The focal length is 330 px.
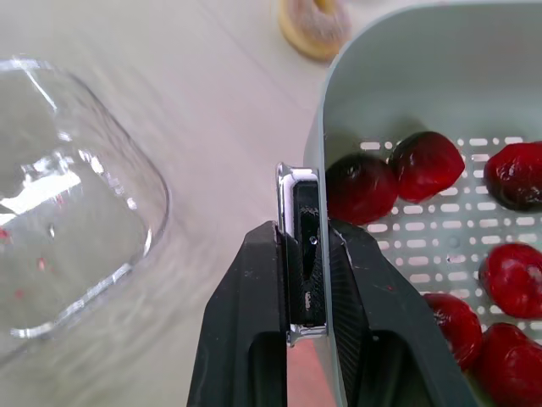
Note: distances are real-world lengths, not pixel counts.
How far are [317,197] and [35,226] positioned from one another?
24.1 cm

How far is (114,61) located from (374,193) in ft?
0.944

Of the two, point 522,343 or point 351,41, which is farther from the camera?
point 522,343

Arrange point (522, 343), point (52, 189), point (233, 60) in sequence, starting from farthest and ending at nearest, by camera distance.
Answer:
point (233, 60)
point (52, 189)
point (522, 343)

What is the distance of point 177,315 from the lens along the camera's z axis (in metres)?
0.244

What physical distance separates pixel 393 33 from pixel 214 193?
0.208m

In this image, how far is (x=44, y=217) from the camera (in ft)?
0.798

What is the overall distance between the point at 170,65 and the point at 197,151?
97 mm

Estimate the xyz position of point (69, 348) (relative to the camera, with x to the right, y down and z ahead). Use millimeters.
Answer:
(-135, 95, 220)

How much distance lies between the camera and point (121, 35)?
31.5cm

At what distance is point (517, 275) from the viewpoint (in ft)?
0.420

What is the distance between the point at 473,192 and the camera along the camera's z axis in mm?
144

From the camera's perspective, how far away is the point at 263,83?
33.7 cm

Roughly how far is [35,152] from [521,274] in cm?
31.6

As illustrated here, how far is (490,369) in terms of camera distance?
119mm

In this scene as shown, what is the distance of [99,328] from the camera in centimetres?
22.7

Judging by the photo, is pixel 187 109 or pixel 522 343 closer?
pixel 522 343

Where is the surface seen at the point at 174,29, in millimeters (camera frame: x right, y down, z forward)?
(-98, -178, 333)

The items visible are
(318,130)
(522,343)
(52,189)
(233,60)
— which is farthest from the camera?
(233,60)

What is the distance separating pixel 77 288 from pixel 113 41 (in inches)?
8.88

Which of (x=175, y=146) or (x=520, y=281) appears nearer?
(x=520, y=281)

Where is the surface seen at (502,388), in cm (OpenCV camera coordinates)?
(8.0, 6.3, 11.4)

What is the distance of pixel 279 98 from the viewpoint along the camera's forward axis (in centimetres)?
33.5
